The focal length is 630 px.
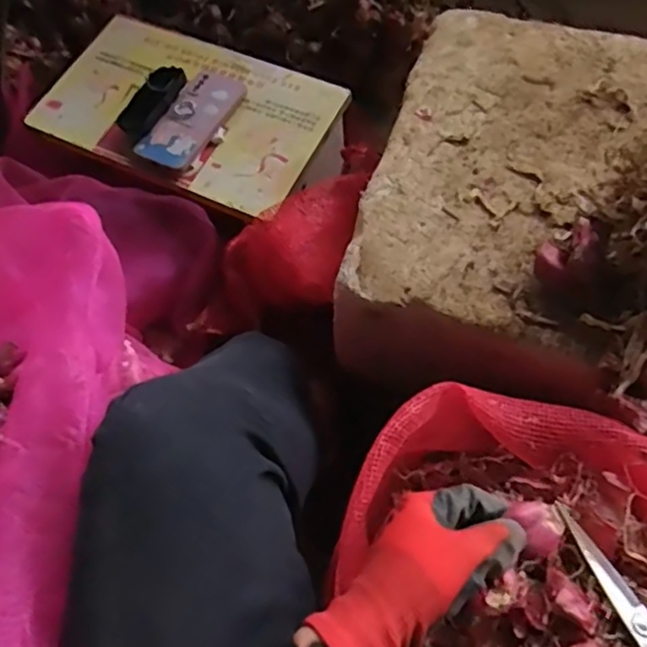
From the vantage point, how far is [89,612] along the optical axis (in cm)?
32.8

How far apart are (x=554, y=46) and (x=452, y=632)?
0.595 m

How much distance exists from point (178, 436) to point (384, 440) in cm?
15.4

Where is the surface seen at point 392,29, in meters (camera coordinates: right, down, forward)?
(0.105, -0.446, 0.952)

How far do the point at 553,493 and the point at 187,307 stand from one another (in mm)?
496

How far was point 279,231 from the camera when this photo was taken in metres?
0.700

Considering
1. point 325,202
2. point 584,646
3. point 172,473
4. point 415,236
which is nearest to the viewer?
point 172,473

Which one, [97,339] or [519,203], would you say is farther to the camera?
[519,203]

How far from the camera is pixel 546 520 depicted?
40.3cm

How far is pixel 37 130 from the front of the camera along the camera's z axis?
2.773ft

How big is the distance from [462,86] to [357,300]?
0.270 meters

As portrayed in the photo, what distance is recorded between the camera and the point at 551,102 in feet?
2.130

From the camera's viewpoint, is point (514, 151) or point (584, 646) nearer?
point (584, 646)

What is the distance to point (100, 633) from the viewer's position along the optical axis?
32.3cm

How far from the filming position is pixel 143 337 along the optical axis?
83.0 centimetres

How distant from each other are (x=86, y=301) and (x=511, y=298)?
35.5 centimetres

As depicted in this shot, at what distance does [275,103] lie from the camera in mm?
858

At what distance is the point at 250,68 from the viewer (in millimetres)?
859

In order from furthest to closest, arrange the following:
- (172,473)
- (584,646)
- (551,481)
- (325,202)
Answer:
(325,202) → (551,481) → (584,646) → (172,473)

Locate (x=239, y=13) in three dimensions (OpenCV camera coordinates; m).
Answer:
(-0.136, -0.504, 1.016)

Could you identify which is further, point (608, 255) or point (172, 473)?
point (608, 255)

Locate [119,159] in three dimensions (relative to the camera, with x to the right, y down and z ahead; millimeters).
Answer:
(-269, -216, 825)

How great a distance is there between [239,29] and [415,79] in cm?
47.6
